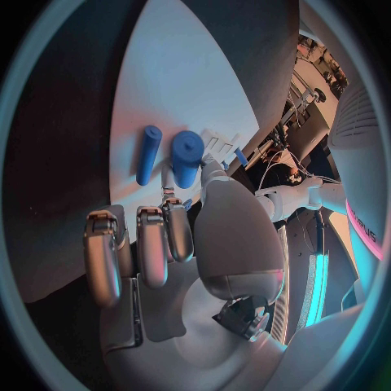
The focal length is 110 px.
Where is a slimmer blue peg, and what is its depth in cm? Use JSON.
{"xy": [149, 154], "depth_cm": 7.9}
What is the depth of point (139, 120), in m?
0.067
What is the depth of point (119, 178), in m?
0.093
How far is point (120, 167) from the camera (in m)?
0.085
